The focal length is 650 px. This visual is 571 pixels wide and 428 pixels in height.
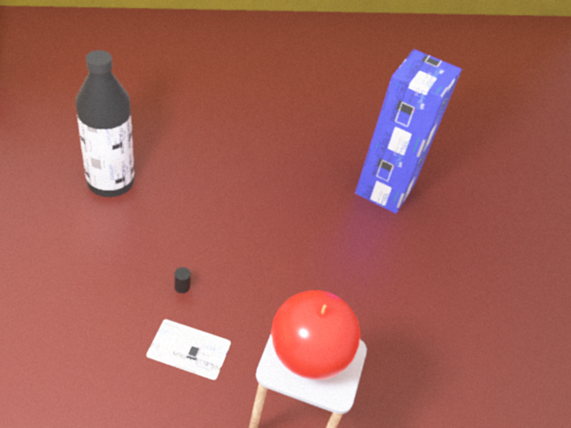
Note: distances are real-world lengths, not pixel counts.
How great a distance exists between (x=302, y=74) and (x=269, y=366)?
668mm

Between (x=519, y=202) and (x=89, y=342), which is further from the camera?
(x=519, y=202)

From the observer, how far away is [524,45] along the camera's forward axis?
1.32 meters

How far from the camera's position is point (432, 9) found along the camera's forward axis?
1344 mm

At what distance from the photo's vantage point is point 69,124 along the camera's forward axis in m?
0.99

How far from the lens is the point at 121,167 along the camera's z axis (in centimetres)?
86.8

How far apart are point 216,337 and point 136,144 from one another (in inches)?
13.94

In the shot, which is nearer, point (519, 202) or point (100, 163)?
point (100, 163)

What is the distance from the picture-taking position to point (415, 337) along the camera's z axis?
81.6 centimetres

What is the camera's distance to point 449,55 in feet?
4.11

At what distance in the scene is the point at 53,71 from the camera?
1065mm

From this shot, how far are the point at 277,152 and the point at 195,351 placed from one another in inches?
14.56

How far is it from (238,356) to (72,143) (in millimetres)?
429

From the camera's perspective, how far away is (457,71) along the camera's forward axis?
834 millimetres

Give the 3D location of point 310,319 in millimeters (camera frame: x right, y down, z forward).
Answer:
(22, 93, 567)

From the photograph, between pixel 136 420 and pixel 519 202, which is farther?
pixel 519 202

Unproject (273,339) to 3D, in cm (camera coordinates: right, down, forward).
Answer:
(-1.1, 11.4, 58.6)

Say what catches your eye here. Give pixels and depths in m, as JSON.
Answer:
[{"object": "card", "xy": [189, 349], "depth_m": 0.761}, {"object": "box", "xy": [406, 128], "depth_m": 0.850}, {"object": "bottle", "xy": [105, 128], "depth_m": 0.807}, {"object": "cap", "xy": [182, 280], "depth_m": 0.791}]
